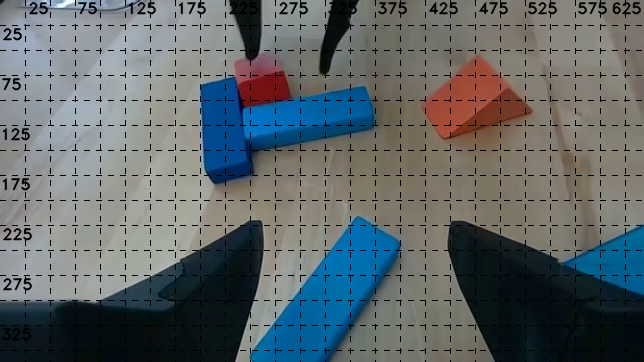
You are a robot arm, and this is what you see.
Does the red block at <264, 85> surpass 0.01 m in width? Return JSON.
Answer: {"value": true}
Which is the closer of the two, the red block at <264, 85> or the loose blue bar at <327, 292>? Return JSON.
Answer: {"value": "loose blue bar"}
